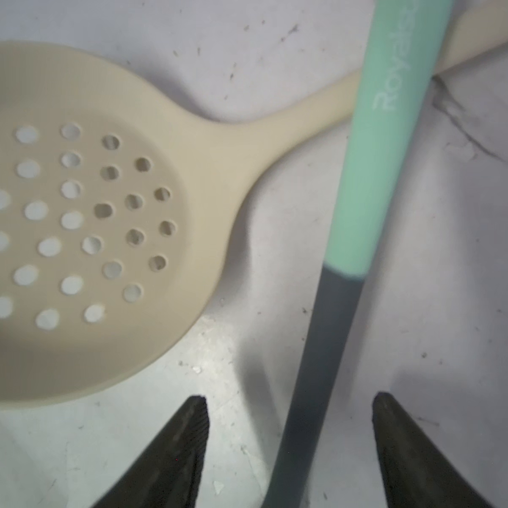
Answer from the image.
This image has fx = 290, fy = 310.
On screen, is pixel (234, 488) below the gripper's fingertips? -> Yes.
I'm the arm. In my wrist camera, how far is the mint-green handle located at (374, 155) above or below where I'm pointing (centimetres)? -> Up 7.4 centimetres.
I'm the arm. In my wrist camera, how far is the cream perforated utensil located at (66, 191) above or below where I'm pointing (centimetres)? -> Up 6.0 centimetres.
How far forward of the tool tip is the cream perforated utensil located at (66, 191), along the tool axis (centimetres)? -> 3.5 centimetres.
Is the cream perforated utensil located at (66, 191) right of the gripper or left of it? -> Left.
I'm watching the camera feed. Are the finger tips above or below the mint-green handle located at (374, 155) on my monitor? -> Below.
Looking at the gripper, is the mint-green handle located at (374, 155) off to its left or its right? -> Right.
